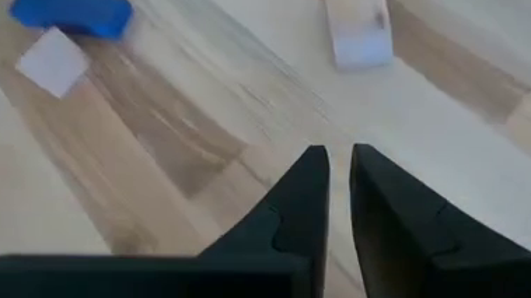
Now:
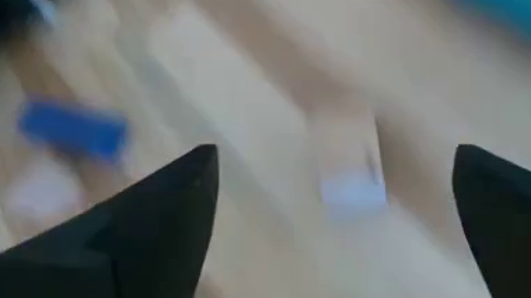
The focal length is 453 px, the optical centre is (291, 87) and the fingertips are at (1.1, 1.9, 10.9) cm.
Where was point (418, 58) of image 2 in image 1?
out of view
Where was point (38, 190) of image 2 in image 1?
[45, 66]
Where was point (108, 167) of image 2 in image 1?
[113, 43]
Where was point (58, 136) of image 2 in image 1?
[55, 15]
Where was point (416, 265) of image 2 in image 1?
[424, 107]
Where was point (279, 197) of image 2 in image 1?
[289, 58]
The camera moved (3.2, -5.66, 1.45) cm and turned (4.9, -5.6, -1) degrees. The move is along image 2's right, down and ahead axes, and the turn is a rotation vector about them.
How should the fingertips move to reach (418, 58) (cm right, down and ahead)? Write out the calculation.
In image 1: out of view, so can't triangulate
Depth by eye ≈ 28.4 cm
Right of the camera = (x - centre x) * depth / focal length = (418 - 291) * 28.4 / 453 = 8.0 cm
Down from the camera = (y - centre y) * depth / focal length = (58 - 87) * 28.4 / 453 = -1.8 cm
Offset = (right, down, depth) - fingertips = (8.0, -1.8, 28.4) - (1.1, 1.9, 10.9) = (6.9, -3.7, 17.5) cm
Would the fingertips close on that exact spot? no
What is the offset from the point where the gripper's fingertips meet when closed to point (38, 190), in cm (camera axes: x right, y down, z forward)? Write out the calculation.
In image 1: (45, 66)
Lens distortion: small
Corrected for the turn = (45, 66) rotated by (-4.9, 5.6, 1) degrees = (100, 101)
Disparity in y = 101 - 190 = -89 px
Pixels from centre = 101 - 87 = 14 px
Depth = (focal length * move down - pixels from centre * move ahead) / disparity = (453 * (-5.66) - 14 * 1.45) / (-89) = (-2563.98 - 20.3) / (-89) = -2584.28 / (-89) = 29.0 cm
Right of the camera = (x - centre x) * depth / focal length = (38 - 291) * 29.0 / 453 = -16.2 cm
Down from the camera = (y - centre y) * depth / focal length = (190 - 87) * 29.0 / 453 = 6.6 cm
Offset = (right, down, depth) - fingertips = (-16.2, 6.6, 29.0) - (1.1, 1.9, 10.9) = (-17.3, 4.7, 18.1) cm
Would the fingertips close on that exact spot? no
